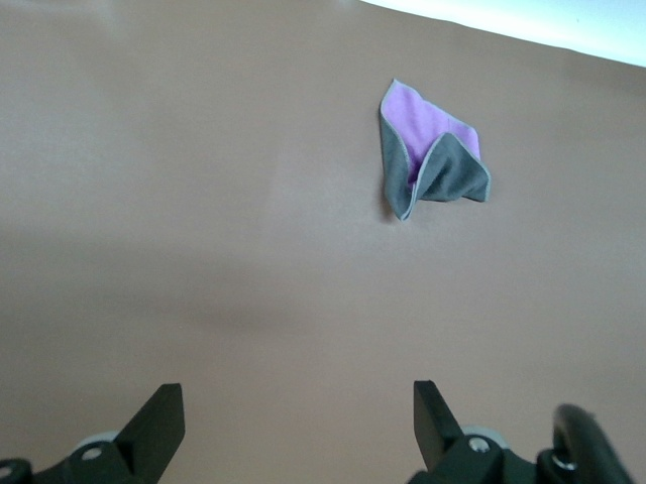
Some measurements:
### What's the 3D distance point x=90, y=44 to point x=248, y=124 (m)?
The distance is about 0.268 m.

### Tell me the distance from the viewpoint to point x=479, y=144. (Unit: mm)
The camera is 623 mm from point x=479, y=144.

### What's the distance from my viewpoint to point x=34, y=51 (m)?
0.586 m or so.

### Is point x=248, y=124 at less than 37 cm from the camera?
nope

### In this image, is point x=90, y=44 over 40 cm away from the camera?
yep

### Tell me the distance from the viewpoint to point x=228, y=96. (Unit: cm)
It's 60.3 cm away.

